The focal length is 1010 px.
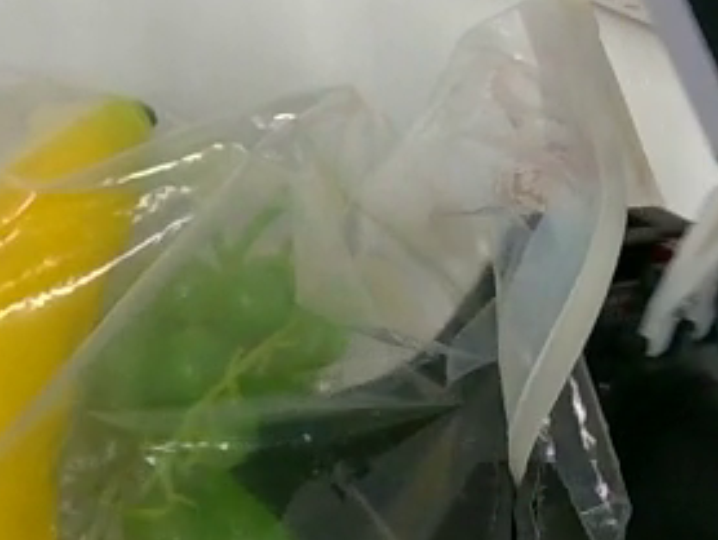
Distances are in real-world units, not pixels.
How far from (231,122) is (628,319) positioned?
162mm

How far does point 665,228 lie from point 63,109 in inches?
6.77

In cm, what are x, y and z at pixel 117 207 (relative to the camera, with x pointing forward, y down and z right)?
(25.2, -1.4, -5.6)

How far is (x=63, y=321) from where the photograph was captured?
243 mm

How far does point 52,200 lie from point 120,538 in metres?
0.082

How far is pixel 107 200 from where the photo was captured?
0.251 metres

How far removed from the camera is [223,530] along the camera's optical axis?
24.6 cm

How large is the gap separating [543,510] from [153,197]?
0.178 meters

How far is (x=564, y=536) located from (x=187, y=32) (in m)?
0.236

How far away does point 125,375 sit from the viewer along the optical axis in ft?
0.845

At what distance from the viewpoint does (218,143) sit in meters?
0.298

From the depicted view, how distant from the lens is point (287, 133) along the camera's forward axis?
1.020ft

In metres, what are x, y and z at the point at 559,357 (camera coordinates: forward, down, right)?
(0.161, 0.014, 0.032)

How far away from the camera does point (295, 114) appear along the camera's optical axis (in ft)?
1.038

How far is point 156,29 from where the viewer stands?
1.004 feet

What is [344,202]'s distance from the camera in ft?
0.994

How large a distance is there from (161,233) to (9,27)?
0.237 feet

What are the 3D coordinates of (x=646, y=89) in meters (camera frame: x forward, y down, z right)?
(0.381, -0.069, 0.110)
